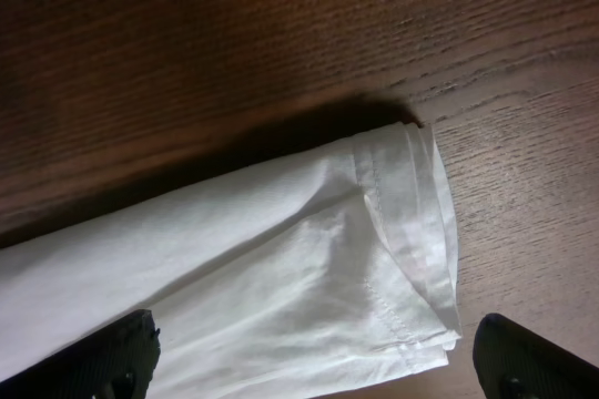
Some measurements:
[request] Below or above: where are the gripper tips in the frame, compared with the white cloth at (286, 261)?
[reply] below
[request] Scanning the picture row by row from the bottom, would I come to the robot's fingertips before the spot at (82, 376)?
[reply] no
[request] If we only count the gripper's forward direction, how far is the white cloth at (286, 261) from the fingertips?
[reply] 4.6 cm
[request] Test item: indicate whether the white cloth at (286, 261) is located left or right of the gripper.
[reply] left
